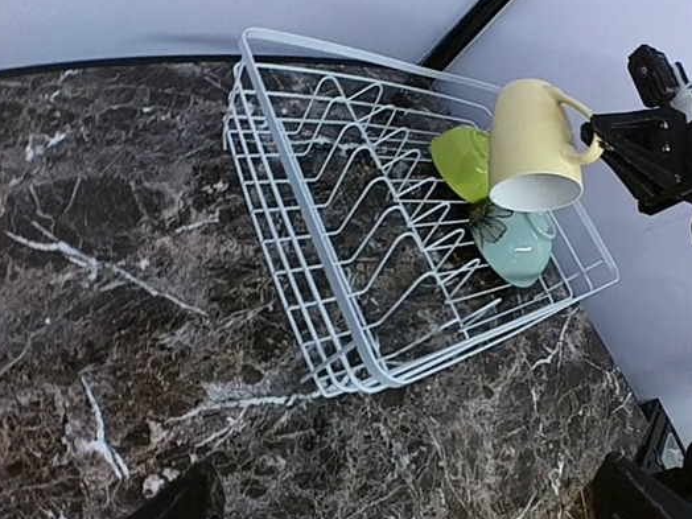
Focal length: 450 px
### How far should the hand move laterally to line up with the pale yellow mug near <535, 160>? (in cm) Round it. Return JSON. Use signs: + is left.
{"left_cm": -10}

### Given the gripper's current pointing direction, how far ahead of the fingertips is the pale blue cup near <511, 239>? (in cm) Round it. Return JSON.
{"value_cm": 40}

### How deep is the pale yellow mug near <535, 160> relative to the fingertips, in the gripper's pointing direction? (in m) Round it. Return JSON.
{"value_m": 0.27}

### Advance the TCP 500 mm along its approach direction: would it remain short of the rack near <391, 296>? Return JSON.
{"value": false}

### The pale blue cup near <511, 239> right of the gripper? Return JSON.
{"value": true}

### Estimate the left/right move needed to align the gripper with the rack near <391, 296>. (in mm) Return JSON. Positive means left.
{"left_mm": 12}

